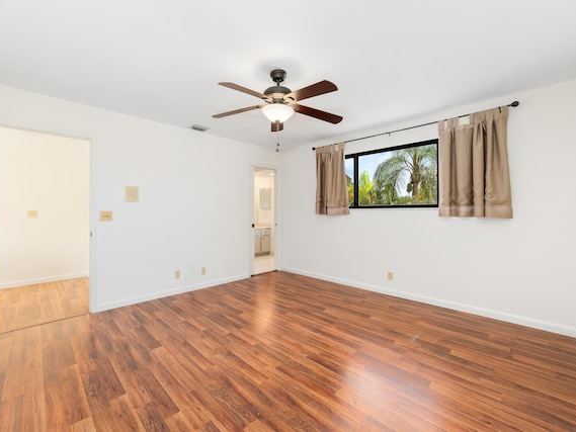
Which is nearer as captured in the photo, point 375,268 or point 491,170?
point 491,170

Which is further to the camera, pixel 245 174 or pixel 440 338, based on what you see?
pixel 245 174

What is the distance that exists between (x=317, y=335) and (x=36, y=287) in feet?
15.3

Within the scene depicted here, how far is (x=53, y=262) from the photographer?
15.2ft

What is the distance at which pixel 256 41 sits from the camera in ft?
6.57

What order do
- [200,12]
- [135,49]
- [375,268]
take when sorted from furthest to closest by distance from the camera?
1. [375,268]
2. [135,49]
3. [200,12]

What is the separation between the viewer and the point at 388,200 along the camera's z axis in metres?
4.03

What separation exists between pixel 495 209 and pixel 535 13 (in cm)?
191

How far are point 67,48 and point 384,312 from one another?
13.3 ft

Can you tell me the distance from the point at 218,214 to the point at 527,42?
4149mm

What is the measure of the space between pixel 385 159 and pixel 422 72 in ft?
5.51

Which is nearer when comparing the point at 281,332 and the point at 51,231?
the point at 281,332

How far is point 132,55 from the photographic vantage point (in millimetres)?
2156

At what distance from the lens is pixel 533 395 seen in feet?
5.99

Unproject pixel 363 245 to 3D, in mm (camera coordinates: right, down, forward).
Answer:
(1220, 472, 4277)

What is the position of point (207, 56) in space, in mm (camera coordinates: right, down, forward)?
(-676, -1332, 2185)

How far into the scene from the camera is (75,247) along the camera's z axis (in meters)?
4.85

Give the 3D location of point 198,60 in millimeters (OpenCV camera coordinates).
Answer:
(-763, -1333, 2242)

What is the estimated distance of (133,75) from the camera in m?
2.48

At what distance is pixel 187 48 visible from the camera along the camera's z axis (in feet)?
6.82

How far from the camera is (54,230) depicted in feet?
15.3

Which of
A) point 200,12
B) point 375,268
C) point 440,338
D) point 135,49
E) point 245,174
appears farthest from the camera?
point 245,174

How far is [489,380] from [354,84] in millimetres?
2772
